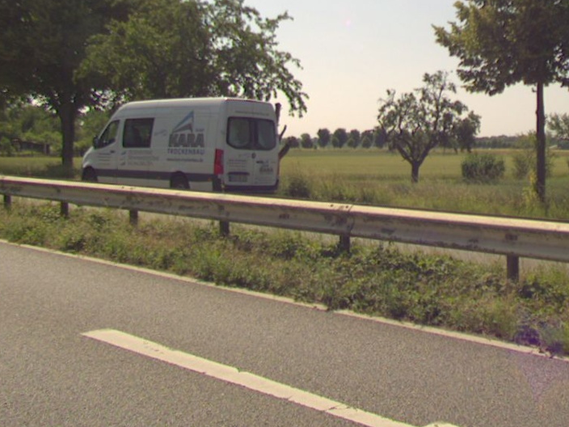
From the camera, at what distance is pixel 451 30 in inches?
966

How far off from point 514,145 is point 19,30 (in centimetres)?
3095

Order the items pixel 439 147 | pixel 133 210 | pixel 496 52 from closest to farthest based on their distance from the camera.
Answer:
pixel 133 210 < pixel 496 52 < pixel 439 147

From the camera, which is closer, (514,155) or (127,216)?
(127,216)

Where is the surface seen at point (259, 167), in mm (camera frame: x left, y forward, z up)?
(516, 17835, 982)

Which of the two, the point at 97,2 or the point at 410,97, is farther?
the point at 410,97

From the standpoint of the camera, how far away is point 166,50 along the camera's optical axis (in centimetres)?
3021

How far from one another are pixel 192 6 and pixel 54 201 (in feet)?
61.8

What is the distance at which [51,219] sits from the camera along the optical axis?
1296 centimetres

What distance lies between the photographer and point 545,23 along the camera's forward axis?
20.9 meters

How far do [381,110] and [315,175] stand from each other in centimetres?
2595

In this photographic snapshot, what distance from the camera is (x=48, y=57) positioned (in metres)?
37.4

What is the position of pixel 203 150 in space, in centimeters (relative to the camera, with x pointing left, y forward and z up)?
(191, 1949, 147)

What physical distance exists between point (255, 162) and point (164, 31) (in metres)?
16.2

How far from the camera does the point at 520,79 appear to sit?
2198 cm

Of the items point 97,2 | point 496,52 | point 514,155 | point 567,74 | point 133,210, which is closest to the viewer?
point 133,210

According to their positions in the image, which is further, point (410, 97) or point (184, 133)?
point (410, 97)

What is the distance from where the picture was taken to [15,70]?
135ft

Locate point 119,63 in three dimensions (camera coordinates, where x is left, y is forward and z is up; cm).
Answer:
(657, 3274, 585)

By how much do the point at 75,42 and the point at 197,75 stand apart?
10776mm

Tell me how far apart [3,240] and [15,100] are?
4225 cm

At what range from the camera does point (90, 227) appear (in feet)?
36.9

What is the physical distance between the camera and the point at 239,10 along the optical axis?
31554 millimetres
